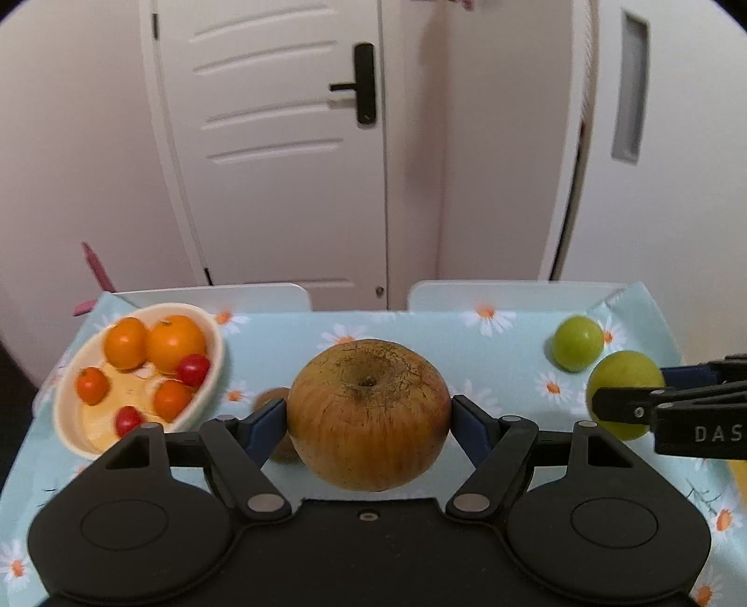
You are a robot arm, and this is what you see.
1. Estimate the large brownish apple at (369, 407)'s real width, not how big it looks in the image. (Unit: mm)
65 mm
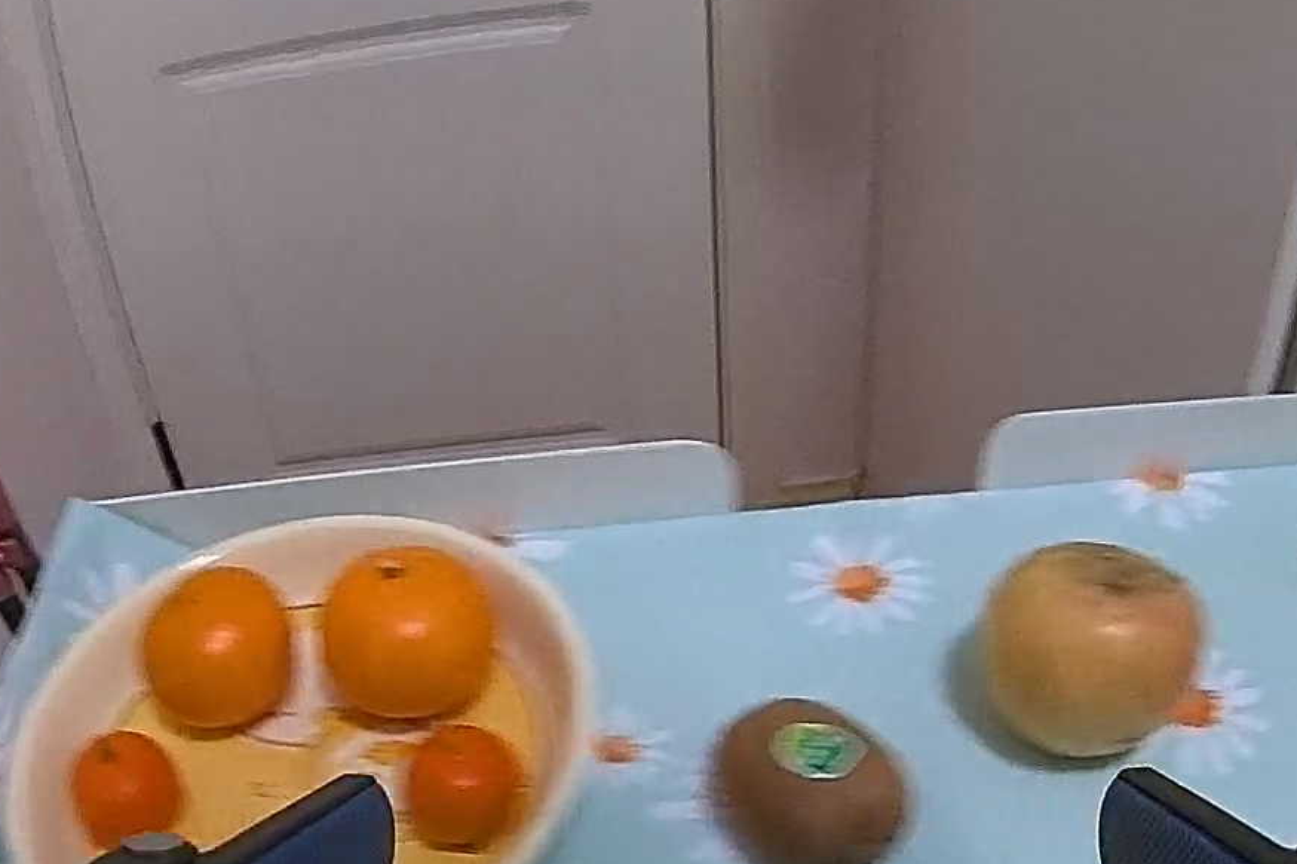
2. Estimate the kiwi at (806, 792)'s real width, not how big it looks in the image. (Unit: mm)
61 mm
